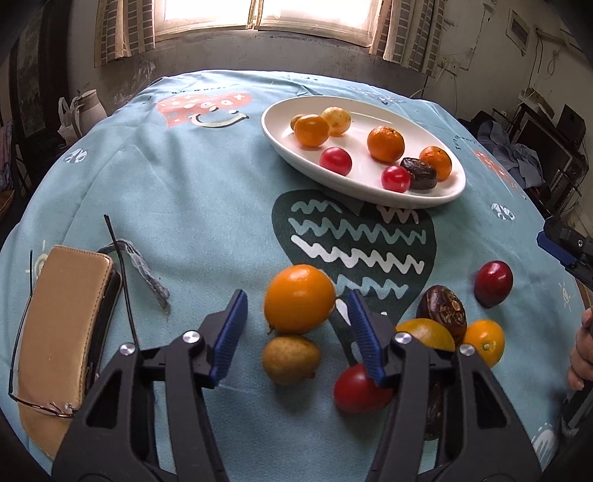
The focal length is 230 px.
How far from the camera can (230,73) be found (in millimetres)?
462

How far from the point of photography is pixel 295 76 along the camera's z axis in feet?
1.634

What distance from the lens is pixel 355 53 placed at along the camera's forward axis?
799 mm

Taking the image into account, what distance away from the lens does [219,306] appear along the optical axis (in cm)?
12.3

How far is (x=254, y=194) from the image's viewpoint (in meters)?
0.184

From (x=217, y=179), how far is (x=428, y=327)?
0.631ft

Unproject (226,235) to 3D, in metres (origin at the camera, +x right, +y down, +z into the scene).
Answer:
(-0.049, 0.000, 0.154)

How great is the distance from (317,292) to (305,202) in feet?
0.325

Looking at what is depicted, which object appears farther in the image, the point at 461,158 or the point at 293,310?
the point at 461,158

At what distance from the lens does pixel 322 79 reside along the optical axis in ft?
1.665

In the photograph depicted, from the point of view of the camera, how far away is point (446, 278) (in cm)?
15.6

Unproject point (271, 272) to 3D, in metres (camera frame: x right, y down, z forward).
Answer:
(-0.016, 0.023, 0.141)

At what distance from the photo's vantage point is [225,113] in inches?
10.42

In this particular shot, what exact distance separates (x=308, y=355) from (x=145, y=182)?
0.195 metres

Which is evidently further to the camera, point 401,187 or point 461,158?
point 461,158

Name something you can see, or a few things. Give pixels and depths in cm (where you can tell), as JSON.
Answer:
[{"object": "dark red plum", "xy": [493, 284]}, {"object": "large orange", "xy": [299, 312], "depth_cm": 10.5}, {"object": "red tomato", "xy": [358, 389], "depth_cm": 8.4}, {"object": "white jug", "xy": [89, 108]}, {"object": "dark brown fruit", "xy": [441, 312], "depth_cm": 11.5}, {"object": "tan case", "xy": [63, 334]}]

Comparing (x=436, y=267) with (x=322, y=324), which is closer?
(x=322, y=324)

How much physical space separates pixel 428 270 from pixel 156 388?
0.205 m
